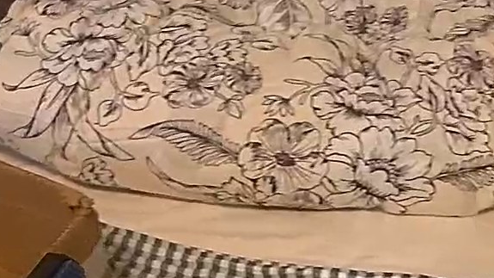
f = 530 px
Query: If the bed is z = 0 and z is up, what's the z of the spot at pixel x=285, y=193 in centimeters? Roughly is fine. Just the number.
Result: 4
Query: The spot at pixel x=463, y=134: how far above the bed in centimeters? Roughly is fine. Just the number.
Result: 10
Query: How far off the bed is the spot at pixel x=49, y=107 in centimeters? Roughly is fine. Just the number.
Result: 12
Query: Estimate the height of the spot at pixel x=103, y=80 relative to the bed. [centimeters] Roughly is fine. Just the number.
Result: 14
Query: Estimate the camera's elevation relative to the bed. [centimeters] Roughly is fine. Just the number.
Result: 40
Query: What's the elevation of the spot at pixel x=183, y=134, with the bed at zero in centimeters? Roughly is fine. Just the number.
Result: 9
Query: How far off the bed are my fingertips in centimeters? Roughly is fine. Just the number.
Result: 31
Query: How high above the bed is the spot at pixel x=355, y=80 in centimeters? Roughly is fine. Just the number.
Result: 14
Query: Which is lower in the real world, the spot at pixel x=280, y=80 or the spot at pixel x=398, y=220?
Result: spot at pixel x=398, y=220
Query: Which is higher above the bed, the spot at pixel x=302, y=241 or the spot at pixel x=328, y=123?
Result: spot at pixel x=328, y=123
